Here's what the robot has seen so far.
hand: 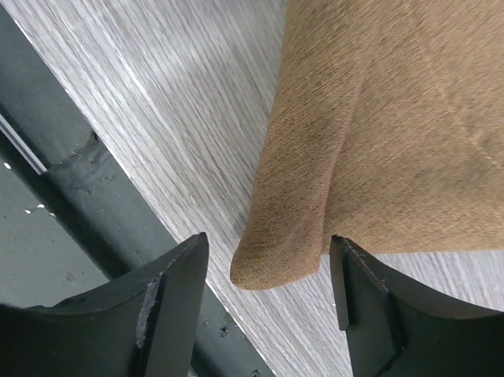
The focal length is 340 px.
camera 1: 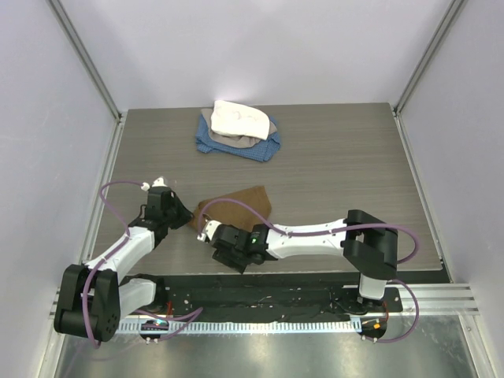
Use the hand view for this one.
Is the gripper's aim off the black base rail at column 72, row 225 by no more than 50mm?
no

